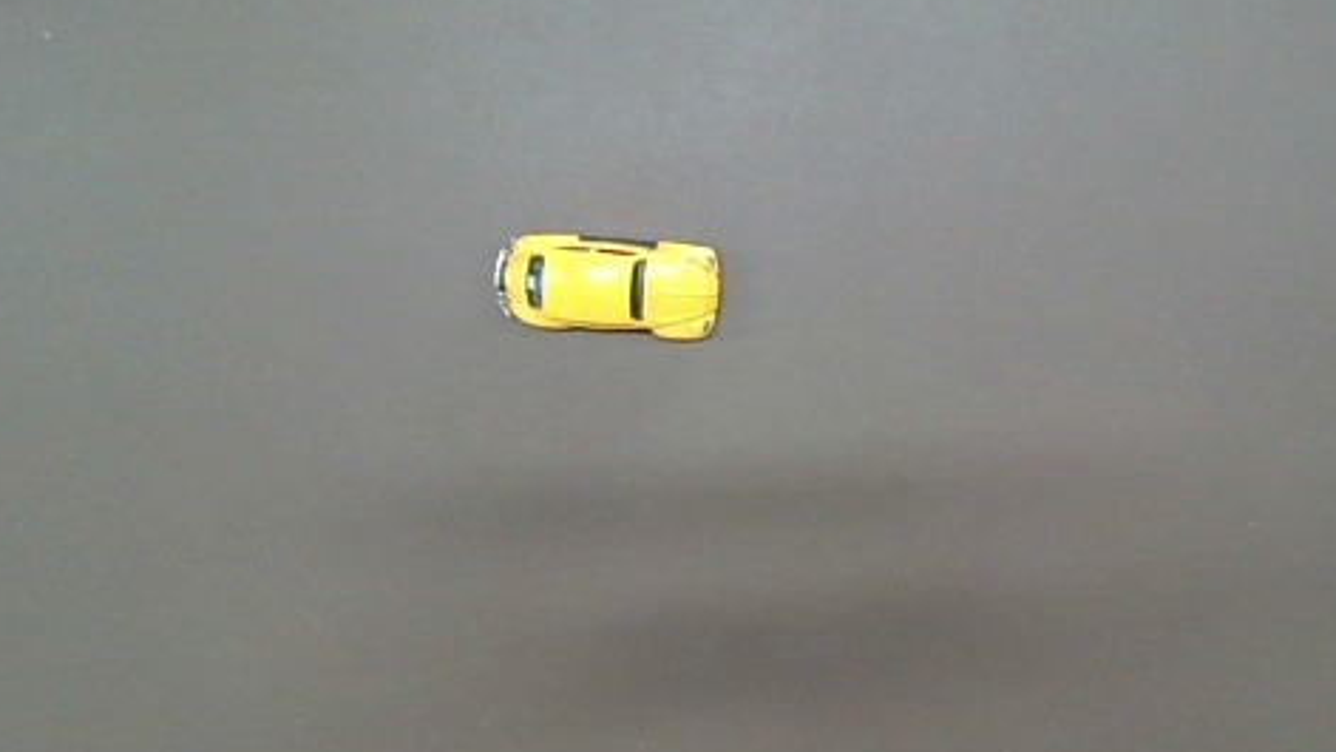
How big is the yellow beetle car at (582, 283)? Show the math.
Physical size ≈ 11.2 cm
Endpoints: (494, 276), (717, 294)
Size in pixels = √((717 - 494)² + (294 - 276)²) = 224 px
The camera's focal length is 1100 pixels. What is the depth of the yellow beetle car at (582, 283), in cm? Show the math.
Depth = focal length × physical size / size in pixels = 1100 × 11.2 / 224 = 55.0 cm
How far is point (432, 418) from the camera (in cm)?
57.4
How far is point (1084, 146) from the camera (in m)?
0.55
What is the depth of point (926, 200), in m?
0.55
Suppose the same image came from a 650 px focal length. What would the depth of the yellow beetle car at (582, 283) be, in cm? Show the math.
Depth = focal length × physical size / size in pixels = 650 × 11.2 / 224 = 32.5 cm
